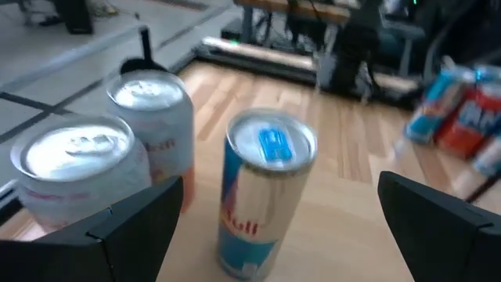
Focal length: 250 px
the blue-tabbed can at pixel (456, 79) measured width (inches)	2
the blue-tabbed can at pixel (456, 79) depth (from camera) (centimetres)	41
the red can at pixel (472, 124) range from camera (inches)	17
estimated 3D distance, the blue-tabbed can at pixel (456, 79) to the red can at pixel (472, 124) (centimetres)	8
